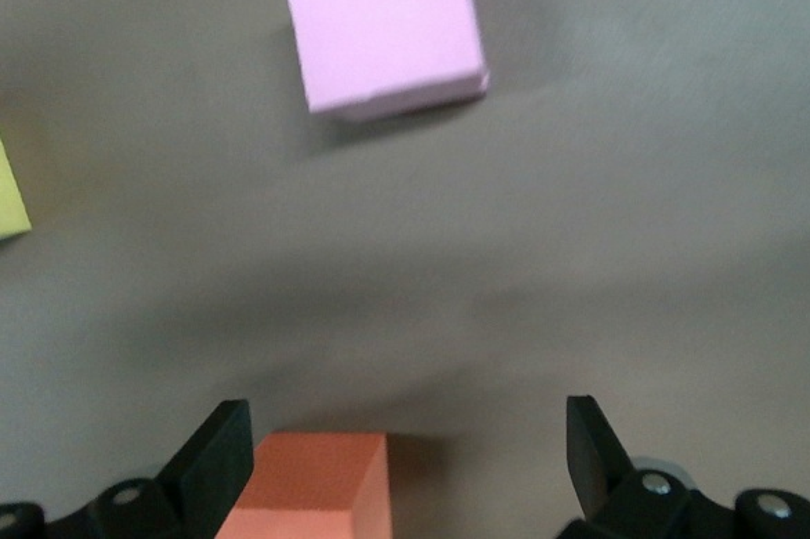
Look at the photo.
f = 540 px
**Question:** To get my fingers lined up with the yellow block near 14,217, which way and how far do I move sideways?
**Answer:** Left: 207 mm.

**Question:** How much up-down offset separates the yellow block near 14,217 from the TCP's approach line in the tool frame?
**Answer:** Up: 43 mm.

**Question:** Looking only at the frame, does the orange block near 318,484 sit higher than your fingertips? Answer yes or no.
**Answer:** No.

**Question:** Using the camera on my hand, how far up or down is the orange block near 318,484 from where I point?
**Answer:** Down: 64 mm.

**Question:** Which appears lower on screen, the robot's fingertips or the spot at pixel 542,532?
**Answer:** The spot at pixel 542,532.

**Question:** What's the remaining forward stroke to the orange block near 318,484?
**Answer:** 56 mm.

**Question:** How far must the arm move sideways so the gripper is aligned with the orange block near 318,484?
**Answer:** Left: 43 mm.

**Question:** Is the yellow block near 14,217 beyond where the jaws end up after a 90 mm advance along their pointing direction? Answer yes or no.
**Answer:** Yes.

